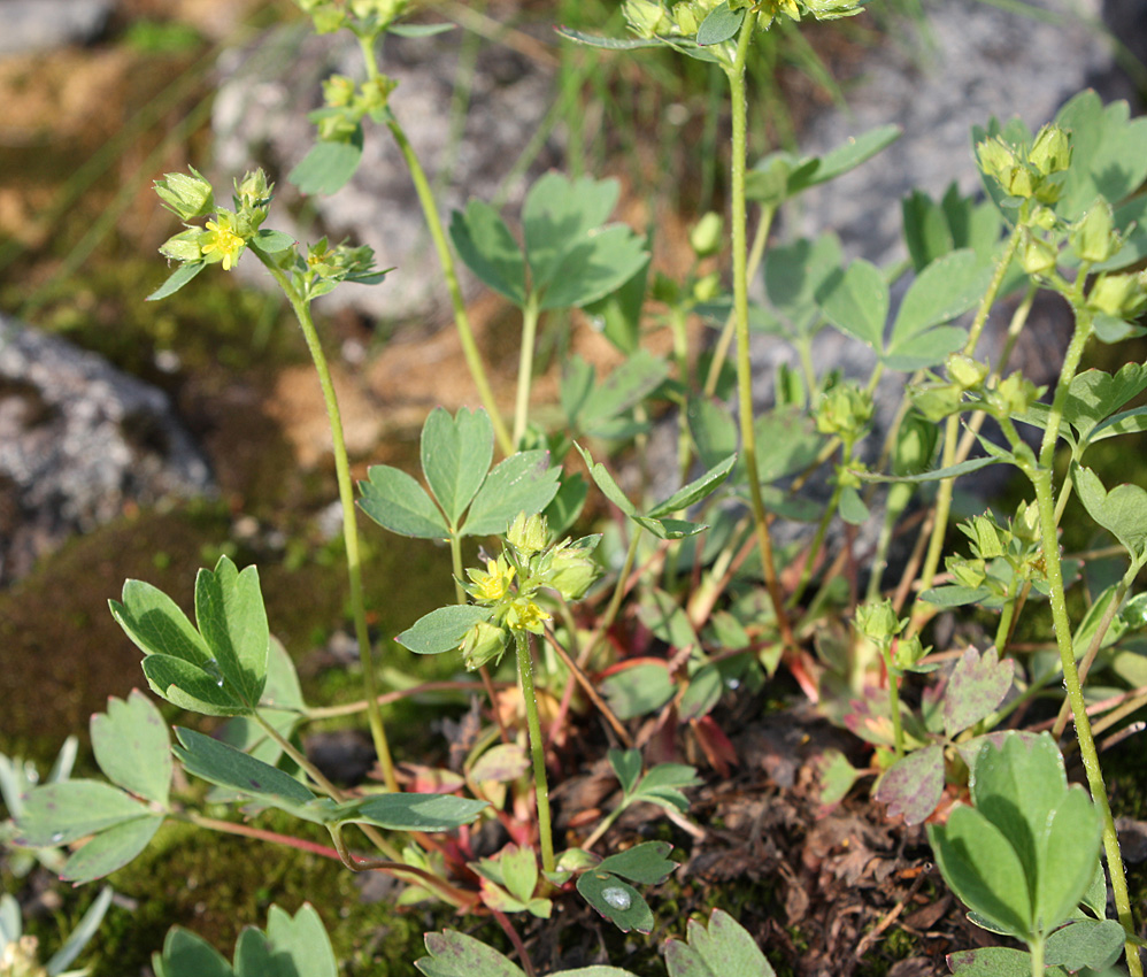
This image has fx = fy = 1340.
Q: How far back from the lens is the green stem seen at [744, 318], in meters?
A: Approximately 0.215m
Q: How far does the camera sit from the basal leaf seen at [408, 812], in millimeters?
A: Approximately 182mm
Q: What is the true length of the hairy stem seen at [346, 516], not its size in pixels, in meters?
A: Approximately 0.088m
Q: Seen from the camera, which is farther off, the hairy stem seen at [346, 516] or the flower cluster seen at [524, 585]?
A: The hairy stem
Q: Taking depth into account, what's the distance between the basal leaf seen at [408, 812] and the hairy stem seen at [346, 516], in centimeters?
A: Approximately 5.5cm
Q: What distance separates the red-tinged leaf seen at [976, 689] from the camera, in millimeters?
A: Approximately 207mm
